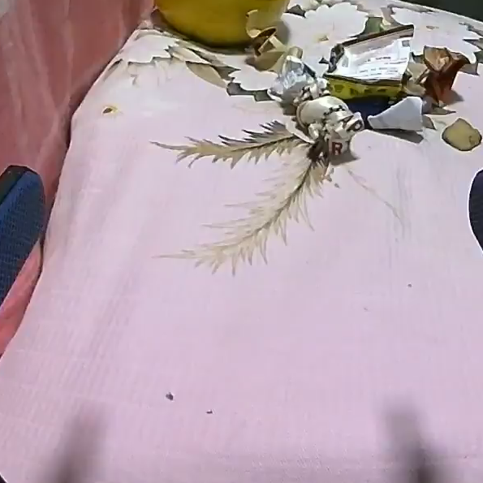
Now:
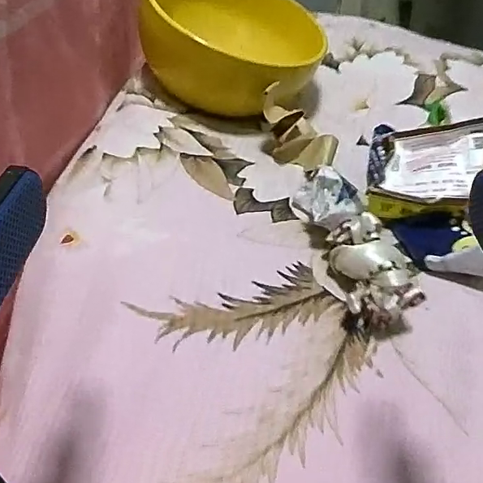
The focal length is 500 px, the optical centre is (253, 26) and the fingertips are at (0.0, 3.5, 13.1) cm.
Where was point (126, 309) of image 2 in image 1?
[153, 146]
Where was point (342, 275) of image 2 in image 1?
[306, 124]
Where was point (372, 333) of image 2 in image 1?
[330, 160]
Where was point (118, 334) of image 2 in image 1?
[146, 166]
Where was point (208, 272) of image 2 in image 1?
[211, 125]
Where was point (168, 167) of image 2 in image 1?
[177, 69]
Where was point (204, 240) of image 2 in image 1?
[207, 108]
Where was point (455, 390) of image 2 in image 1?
[396, 198]
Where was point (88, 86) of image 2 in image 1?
[113, 19]
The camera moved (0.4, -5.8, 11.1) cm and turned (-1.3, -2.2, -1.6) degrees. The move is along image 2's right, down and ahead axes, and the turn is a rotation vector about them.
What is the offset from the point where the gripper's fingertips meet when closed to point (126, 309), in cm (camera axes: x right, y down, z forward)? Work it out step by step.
Same point in image 1: (153, 146)
Lens distortion: too large to triangulate
Depth: about 18.6 cm
Right of the camera: about -5.5 cm
Down from the camera: about 12.2 cm
Offset = (right, down, depth) - fingertips = (-5.5, 12.2, 18.6) - (0.0, 3.5, 13.1) = (-5.5, 8.7, 5.5) cm
Is that point where the fingertips would close? no
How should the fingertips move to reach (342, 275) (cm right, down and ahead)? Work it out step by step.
Same point in image 1: (306, 124)
Lens distortion: too large to triangulate
Depth: about 21.8 cm
Right of the camera: about 4.3 cm
Down from the camera: about 12.0 cm
Offset = (right, down, depth) - fingertips = (4.3, 12.0, 21.8) - (0.0, 3.5, 13.1) = (4.3, 8.5, 8.7) cm
Is that point where the fingertips would close? no
